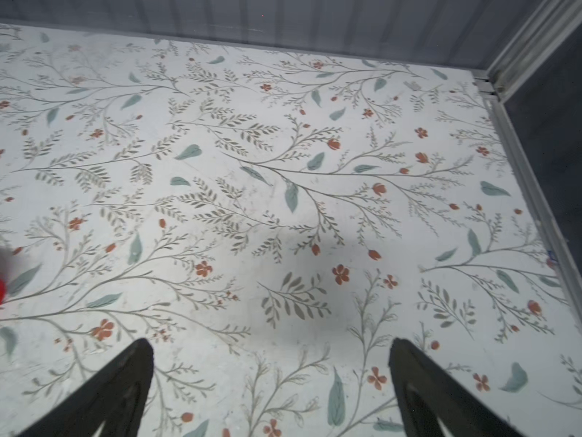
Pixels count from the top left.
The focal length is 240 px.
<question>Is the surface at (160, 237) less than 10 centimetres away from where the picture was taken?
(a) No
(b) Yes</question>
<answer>(a) No</answer>
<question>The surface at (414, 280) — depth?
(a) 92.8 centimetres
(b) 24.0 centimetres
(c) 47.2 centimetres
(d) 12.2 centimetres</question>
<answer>(b) 24.0 centimetres</answer>
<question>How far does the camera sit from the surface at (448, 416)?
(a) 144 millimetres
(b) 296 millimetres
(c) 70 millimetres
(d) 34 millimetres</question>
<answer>(c) 70 millimetres</answer>
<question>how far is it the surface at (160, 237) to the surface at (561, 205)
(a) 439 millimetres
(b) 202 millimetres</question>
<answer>(a) 439 millimetres</answer>
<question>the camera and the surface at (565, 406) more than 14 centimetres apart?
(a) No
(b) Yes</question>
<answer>(b) Yes</answer>
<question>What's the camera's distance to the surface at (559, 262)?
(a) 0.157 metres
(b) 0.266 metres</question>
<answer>(b) 0.266 metres</answer>
